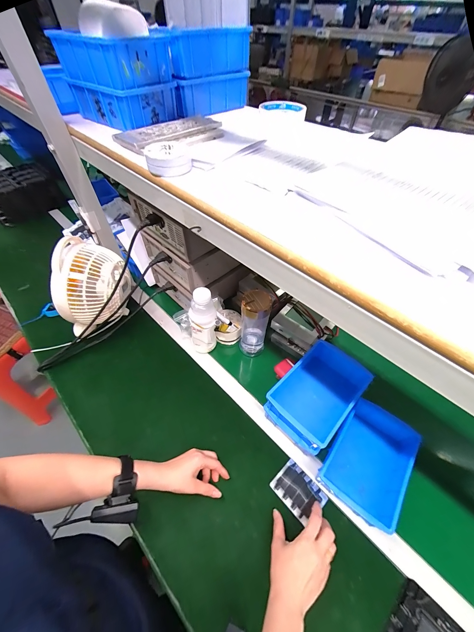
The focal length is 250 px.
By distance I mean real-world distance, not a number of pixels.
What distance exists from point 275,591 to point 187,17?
1.222m

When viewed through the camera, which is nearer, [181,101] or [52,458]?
[52,458]

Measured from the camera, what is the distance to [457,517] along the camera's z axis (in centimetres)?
49.1

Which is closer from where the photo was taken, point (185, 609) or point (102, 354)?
point (185, 609)

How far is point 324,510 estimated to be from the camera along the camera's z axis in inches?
18.75

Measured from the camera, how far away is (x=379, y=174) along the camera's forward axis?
32.6cm

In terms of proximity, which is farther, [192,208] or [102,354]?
[102,354]

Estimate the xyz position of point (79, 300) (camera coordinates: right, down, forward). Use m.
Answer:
(-0.386, -0.036, 0.607)

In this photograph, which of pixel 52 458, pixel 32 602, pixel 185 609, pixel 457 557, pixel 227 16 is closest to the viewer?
pixel 32 602

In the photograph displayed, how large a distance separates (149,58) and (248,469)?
80.2cm

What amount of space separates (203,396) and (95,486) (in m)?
0.288

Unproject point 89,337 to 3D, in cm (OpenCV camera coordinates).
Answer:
(-42.1, 6.3, 70.2)

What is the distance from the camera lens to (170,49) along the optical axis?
45.2cm

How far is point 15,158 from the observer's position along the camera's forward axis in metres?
1.599

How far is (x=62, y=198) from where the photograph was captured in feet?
3.469

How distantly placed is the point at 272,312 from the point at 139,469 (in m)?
0.471

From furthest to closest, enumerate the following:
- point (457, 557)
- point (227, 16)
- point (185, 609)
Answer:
point (227, 16)
point (457, 557)
point (185, 609)

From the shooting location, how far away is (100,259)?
612 mm

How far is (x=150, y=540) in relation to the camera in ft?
1.437

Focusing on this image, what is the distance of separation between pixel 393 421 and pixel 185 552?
47.9 centimetres

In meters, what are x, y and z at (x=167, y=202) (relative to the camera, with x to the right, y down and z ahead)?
(-0.108, -0.176, 0.388)

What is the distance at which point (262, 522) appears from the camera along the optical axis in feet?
1.478

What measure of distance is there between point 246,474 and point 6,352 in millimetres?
1106
